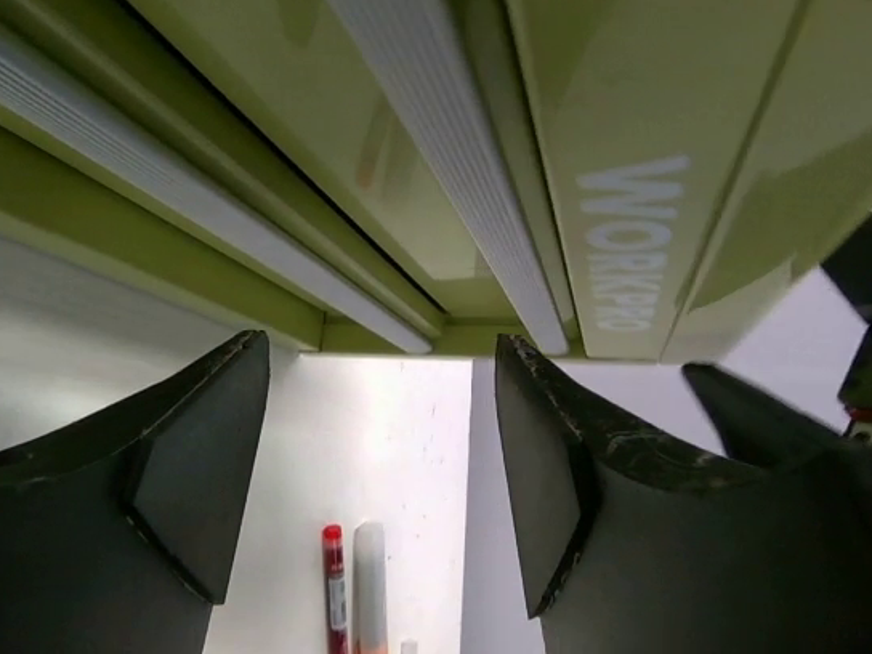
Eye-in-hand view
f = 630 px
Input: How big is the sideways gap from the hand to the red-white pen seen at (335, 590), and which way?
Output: left 0.032 metres
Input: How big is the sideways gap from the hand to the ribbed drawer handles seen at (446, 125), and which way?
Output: right 0.012 metres
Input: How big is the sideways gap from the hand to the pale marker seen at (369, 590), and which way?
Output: left 0.015 metres
